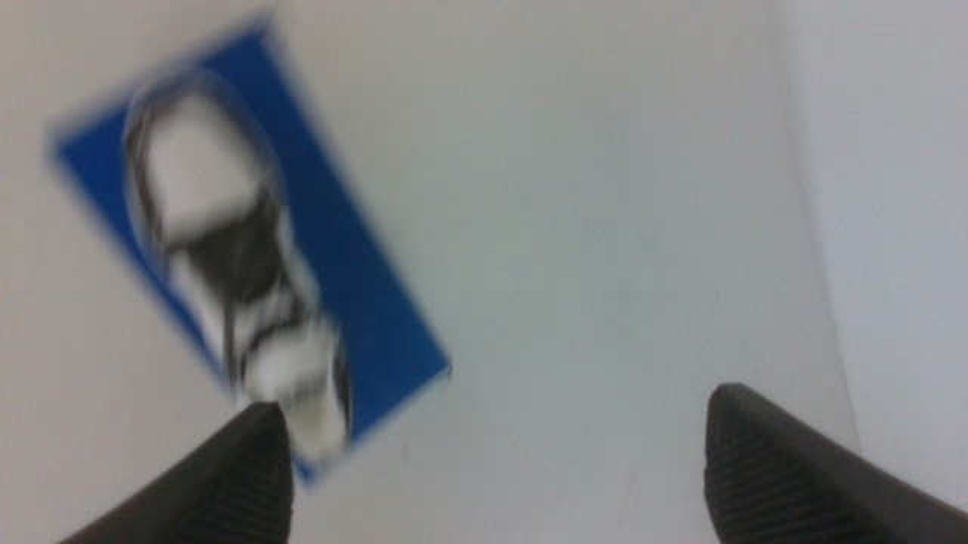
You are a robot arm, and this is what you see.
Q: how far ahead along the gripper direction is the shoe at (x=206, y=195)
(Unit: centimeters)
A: 15.4
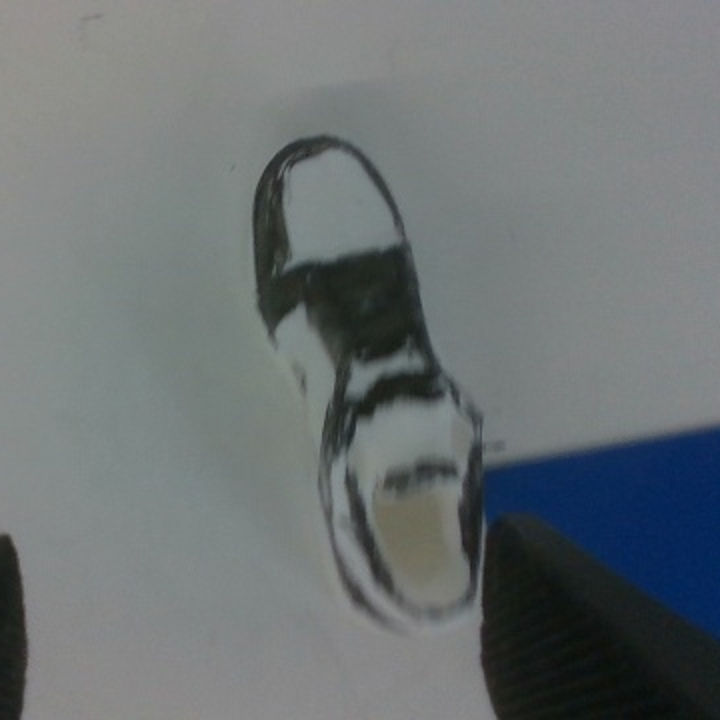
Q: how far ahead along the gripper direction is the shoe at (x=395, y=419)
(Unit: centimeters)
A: 12.5
